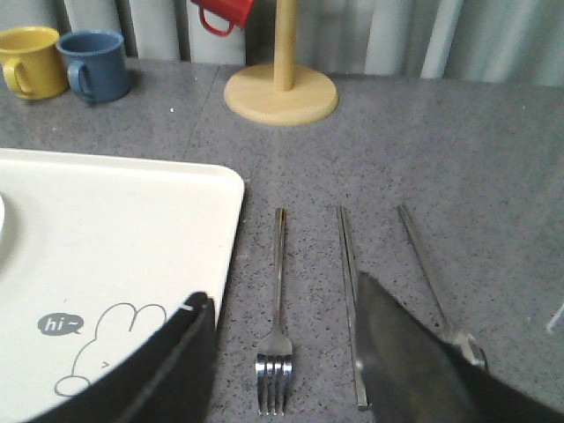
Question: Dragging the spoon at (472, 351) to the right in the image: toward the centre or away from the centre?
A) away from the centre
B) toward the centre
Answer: A

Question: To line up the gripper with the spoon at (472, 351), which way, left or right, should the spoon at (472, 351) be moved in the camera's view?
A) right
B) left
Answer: B

